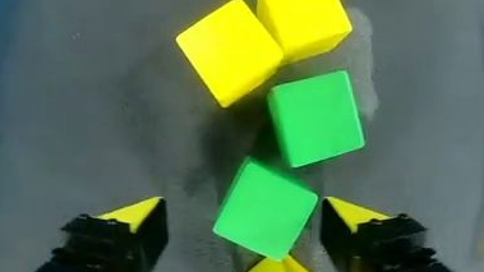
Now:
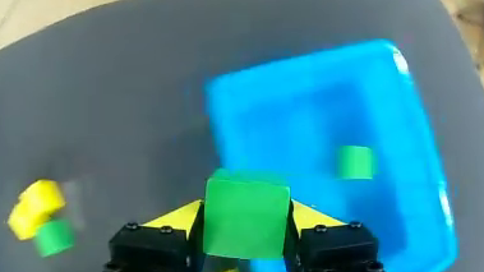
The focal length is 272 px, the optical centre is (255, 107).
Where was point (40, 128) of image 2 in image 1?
out of view
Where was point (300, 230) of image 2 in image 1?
on the gripper
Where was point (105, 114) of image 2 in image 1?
out of view
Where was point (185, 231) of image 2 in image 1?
on the gripper
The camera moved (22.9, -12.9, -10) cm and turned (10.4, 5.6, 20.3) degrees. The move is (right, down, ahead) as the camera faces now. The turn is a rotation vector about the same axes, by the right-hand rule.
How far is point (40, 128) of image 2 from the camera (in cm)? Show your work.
Same point in image 1: out of view, so can't triangulate
Depth ~ 25.2 cm
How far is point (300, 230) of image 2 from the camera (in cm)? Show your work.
Same point in image 1: it moves with the camera, so can't triangulate
Depth ~ 8.6 cm
